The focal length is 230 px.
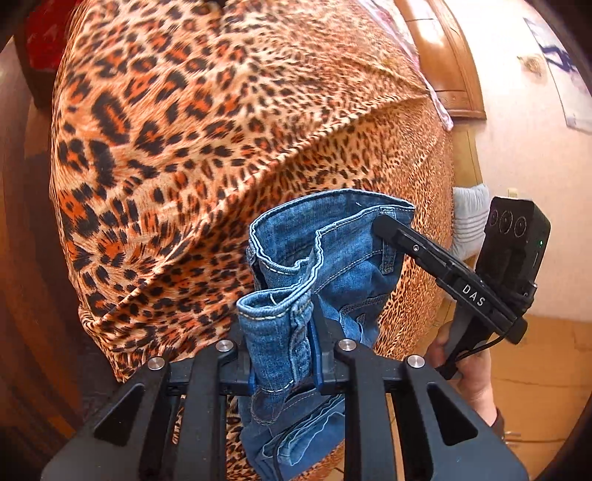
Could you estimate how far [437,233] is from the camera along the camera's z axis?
2.386 ft

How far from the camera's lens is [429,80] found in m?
1.106

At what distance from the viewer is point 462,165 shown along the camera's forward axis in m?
1.215

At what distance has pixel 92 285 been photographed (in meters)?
0.109

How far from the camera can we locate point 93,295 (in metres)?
0.109

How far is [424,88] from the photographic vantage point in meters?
0.588

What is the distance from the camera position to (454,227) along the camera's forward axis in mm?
1142
